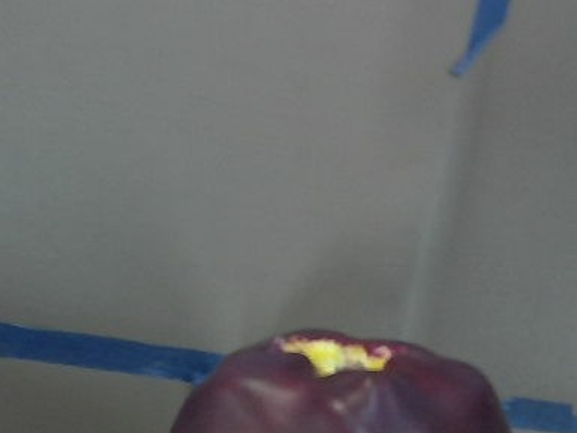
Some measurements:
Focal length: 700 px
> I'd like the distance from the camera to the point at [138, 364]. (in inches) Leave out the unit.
8.1
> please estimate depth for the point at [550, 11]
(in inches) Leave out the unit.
8.5
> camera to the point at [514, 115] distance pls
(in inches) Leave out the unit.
8.5
